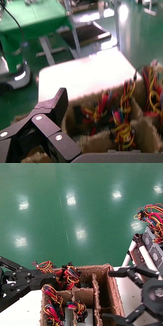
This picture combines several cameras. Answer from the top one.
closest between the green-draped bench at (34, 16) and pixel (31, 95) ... green-draped bench at (34, 16)
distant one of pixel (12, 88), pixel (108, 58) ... pixel (12, 88)
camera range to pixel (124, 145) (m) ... 0.3
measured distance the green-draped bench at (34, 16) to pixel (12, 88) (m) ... 0.9
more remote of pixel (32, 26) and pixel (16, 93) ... pixel (16, 93)
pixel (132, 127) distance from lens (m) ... 0.3
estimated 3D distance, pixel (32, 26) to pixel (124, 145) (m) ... 1.2
